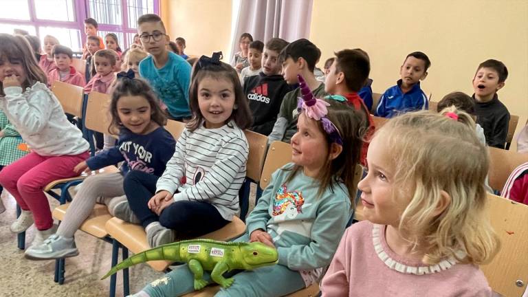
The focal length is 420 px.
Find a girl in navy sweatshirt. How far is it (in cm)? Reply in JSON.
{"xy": [128, 150], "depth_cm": 149.7}
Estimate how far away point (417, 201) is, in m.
0.718
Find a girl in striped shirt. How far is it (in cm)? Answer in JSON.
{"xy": [198, 161], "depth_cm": 138.4}
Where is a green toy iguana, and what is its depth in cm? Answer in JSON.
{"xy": [207, 258], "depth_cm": 105.2}
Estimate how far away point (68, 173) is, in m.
1.605
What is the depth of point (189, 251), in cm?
106.7
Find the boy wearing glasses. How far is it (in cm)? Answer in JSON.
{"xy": [165, 67], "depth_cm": 193.2}
